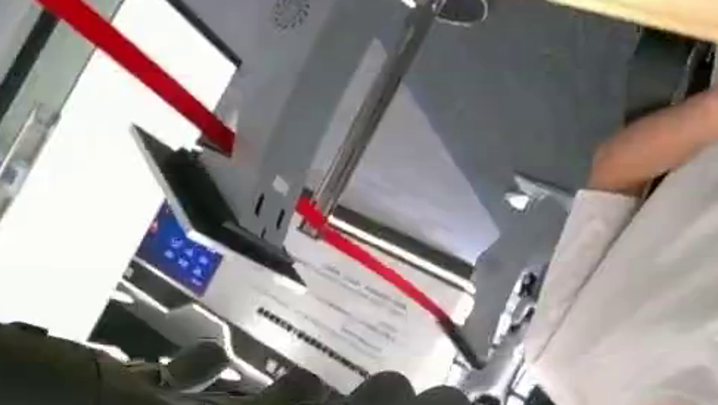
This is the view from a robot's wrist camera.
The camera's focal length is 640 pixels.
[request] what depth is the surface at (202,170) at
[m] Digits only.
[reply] 1.377
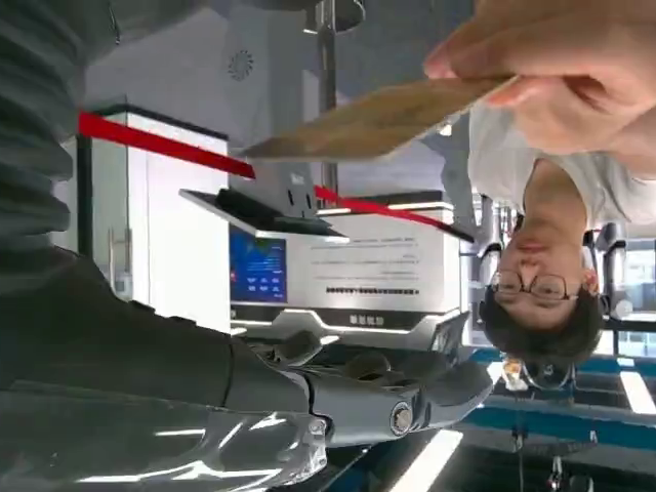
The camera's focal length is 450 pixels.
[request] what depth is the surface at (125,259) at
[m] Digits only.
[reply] 3.162
